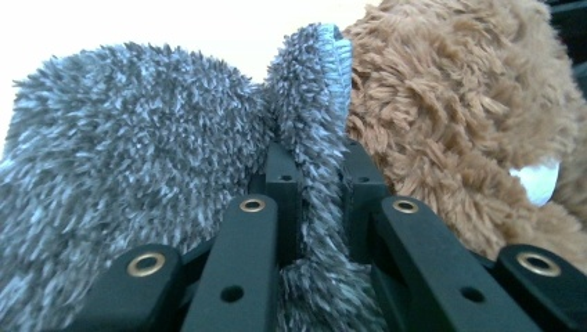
Work out how far pixel (105, 29) is from the camera's viewpoint. Write numbers in words.
three hundred ten millimetres
So which is further, pixel (305, 240) or the grey cloth at (123, 151)?
the grey cloth at (123, 151)
Tell me how far it is between pixel (14, 44) and the grey cloth at (123, 151). Write numbers in words.
two hundred eighty millimetres
Measure pixel (83, 174) to pixel (305, 240), straight line. Write numbers in words.
eighty-one millimetres
How far back from the lens is pixel (83, 174)? Write numbers in words.
one hundred four millimetres
pixel (118, 67) further from lens than pixel (14, 44)
(Y/N)
N
